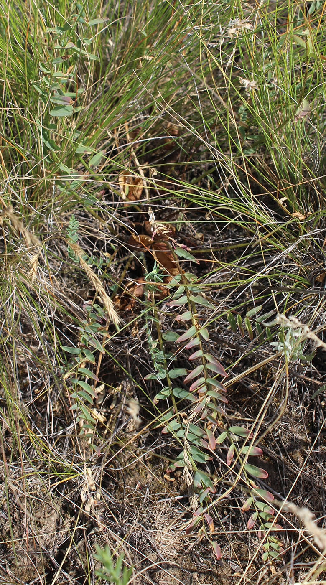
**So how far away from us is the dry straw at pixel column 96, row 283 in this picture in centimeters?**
41.9 centimetres

